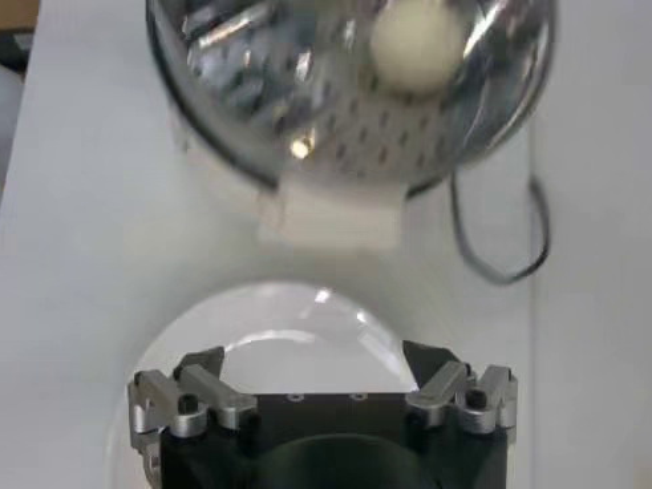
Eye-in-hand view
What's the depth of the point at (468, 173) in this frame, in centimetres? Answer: 55.3 centimetres
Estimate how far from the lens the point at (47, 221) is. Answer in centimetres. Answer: 41.1 centimetres
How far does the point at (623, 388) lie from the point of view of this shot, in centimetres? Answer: 56.2 centimetres
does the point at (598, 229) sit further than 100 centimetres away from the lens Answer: No
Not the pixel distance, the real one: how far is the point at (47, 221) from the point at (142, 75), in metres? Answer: 0.185 metres
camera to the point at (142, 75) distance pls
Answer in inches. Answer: 18.2 inches
